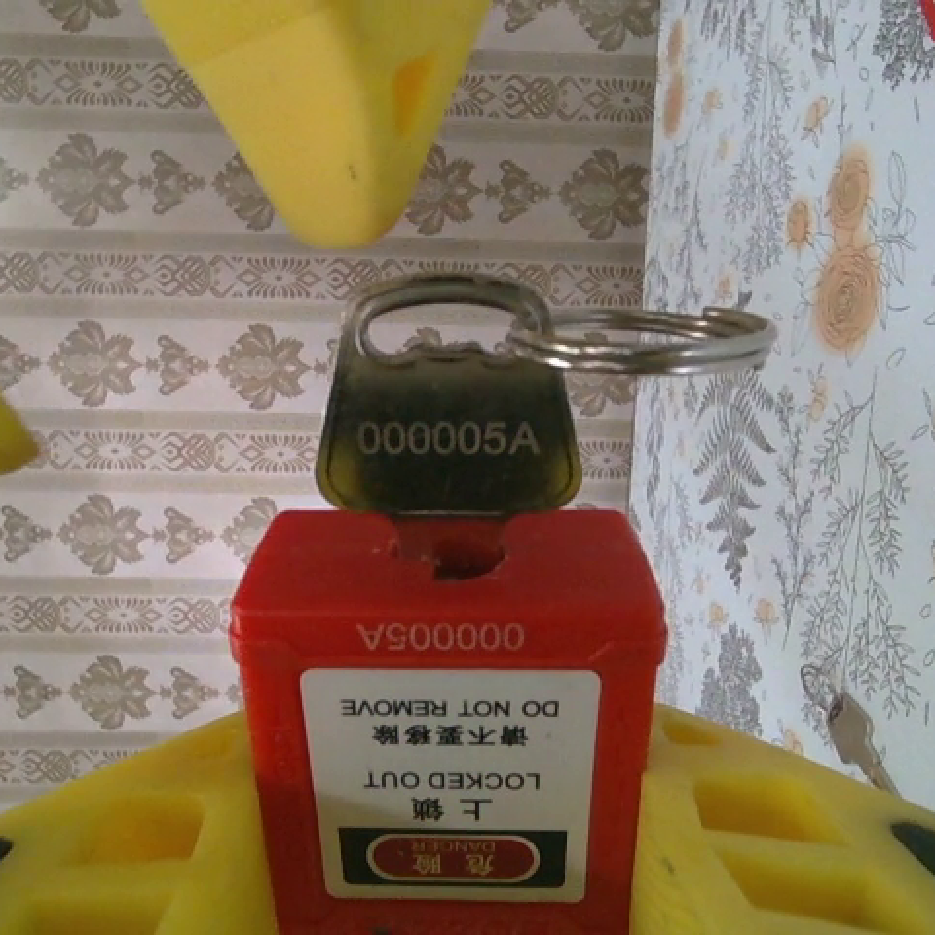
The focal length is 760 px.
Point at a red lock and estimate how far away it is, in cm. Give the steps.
Location: (450, 673)
Opposite edges: (250, 722), (649, 722)
Size in pixels = 649 - 250 = 399 px
True size ≈ 3.7 cm
Distance = focal length · true size / size in pixels = 760 · 3.7 / 399 = 7.0 cm
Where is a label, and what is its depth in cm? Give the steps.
Location: (450, 774)
Opposite edges: (313, 784), (590, 786)
Size in pixels = √((590 - 313)² + (786 - 784)²) = 277 px
True size ≈ 2.6 cm
Distance = focal length · true size / size in pixels = 760 · 2.6 / 277 = 7.1 cm
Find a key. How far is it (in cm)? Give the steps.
Location: (454, 429)
Opposite edges: (448, 275), (448, 515)
Size in pixels = 515 - 275 = 240 px
True size ≈ 2.4 cm
Distance = focal length · true size / size in pixels = 760 · 2.4 / 240 = 7.6 cm
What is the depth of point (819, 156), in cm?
32.7
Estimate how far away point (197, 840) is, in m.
0.066
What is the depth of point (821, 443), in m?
0.323
